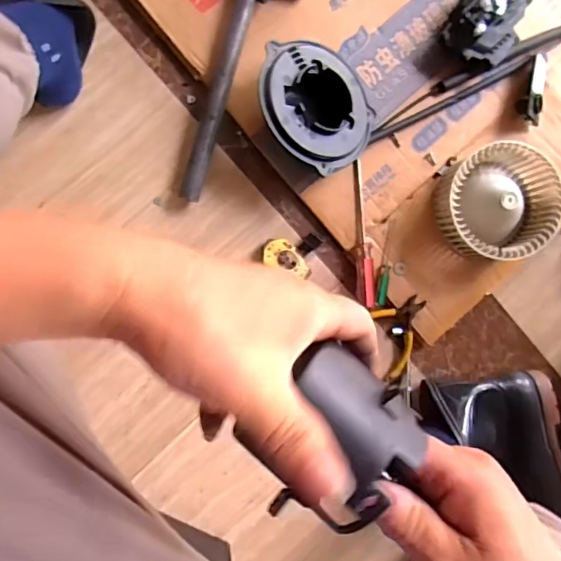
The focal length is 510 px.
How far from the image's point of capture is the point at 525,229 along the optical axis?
68.9 cm

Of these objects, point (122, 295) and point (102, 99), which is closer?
point (122, 295)

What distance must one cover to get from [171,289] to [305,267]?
1.581 feet

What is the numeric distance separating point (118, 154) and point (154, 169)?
0.05 metres

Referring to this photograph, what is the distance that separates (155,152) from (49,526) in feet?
1.58

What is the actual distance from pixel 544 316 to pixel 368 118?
39.3 cm

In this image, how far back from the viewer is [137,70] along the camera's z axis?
0.65m

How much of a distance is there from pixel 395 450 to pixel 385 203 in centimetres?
49.4

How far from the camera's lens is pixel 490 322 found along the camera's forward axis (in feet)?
2.39

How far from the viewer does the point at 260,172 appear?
67.9 cm

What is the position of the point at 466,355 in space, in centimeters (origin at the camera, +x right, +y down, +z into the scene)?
(26.5, 10.8, 72.8)

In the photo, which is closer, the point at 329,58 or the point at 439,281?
the point at 329,58

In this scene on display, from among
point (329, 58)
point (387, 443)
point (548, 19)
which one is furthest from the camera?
point (548, 19)

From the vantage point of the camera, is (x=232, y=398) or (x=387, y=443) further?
(x=387, y=443)

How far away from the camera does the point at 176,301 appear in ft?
0.62

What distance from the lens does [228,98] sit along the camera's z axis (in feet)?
2.10

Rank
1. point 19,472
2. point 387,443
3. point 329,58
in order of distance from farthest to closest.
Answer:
point 329,58 > point 19,472 > point 387,443

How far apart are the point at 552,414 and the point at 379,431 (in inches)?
21.83

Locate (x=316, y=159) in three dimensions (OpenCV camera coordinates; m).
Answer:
(0.042, -0.142, 0.596)

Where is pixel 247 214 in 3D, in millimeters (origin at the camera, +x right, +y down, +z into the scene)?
(-44, -88, 673)

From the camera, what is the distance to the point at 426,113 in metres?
0.69

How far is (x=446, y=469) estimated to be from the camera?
24.4 centimetres

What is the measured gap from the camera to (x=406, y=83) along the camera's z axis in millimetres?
682
